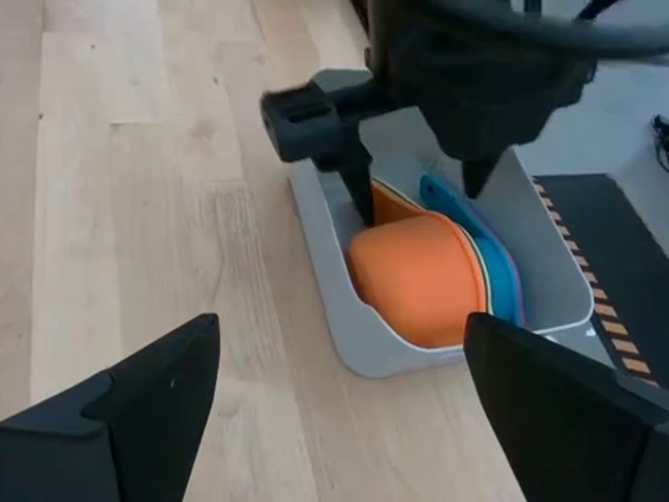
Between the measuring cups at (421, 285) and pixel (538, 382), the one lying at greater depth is the measuring cups at (421, 285).
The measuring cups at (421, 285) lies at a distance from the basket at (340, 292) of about 4.6 cm.
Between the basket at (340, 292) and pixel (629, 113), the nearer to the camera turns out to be the basket at (340, 292).
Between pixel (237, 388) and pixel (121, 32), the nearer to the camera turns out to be pixel (237, 388).
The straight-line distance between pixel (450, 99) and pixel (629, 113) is 249.5 cm.
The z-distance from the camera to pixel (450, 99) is 20.7 cm.
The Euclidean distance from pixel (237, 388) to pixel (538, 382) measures 20.6 cm.
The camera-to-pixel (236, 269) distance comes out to 29.4 cm.
